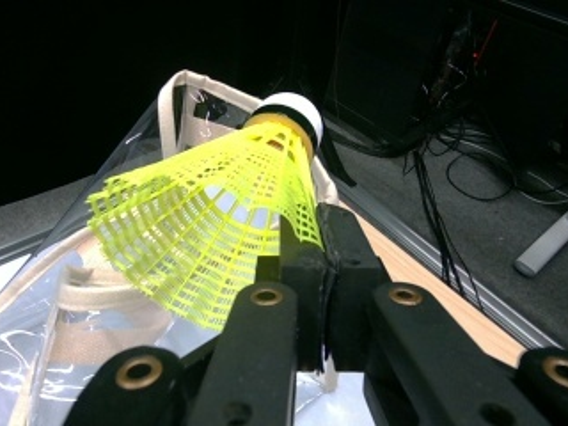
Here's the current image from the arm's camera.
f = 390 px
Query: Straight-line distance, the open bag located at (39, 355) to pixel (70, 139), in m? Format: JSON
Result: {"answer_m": 1.021}
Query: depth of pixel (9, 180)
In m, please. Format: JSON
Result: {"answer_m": 1.036}
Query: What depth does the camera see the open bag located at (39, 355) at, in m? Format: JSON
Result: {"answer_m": 0.232}
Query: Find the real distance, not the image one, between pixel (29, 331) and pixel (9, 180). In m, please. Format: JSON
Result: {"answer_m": 0.939}
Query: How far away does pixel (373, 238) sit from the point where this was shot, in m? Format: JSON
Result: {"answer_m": 0.478}
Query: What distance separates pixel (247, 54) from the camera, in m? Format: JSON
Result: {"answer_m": 1.429}
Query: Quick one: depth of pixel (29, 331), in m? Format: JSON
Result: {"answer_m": 0.296}
